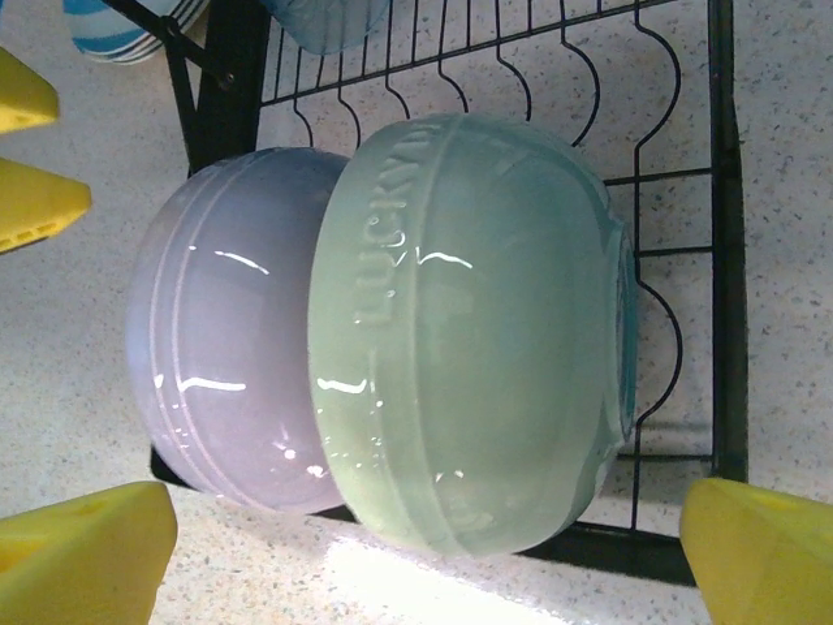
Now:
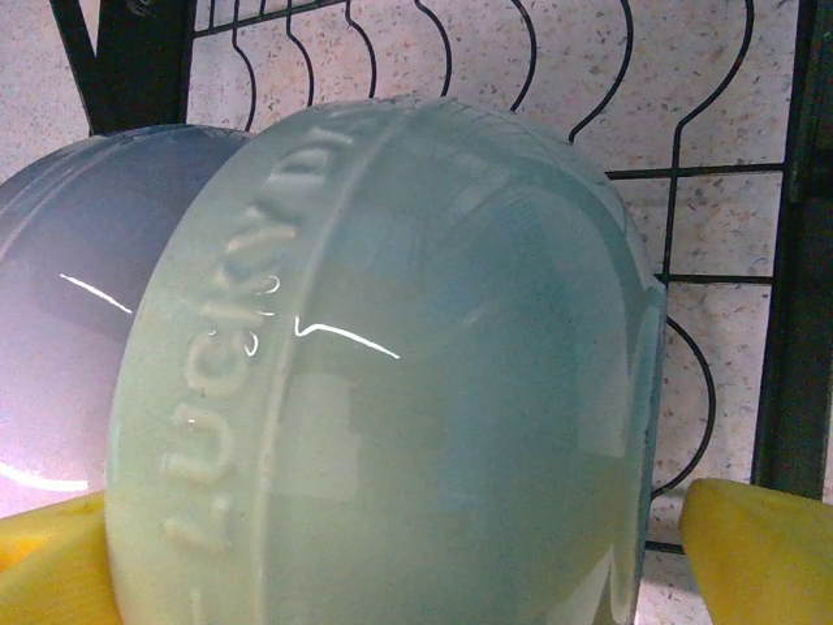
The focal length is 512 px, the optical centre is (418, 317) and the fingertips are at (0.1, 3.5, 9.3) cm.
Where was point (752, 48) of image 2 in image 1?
[685, 96]
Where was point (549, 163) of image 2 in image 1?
[549, 147]
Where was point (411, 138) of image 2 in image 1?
[465, 132]
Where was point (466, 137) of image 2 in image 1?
[495, 131]
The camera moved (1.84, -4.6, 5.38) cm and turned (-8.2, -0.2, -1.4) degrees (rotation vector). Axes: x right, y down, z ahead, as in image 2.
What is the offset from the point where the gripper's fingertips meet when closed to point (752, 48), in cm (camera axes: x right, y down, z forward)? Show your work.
Same point in image 1: (685, 96)
Lens distortion: small
With the camera's turn undone = (685, 96) rotated by (8.2, 0.2, 1.4) degrees = (714, 10)
Parallax in x = 714 − 752 = -38 px
Pixels from centre = 714 − 418 = 296 px
Depth = (focal length × move right − pixels from centre × move ahead) / parallax = (512 × 1.84 − 296 × 5.38) / (-38) = (942.08 − 1592.48) / (-38) = -650.4 / (-38) = 17.1 cm
Right of the camera ≈ 11.3 cm
Down from the camera ≈ -9.1 cm
Offset = (right, down, depth) − fingertips = (11.3, -9.1, 17.1) − (0.1, 3.5, 9.3) = (11.2, -12.6, 7.8) cm
Between the fingers? no
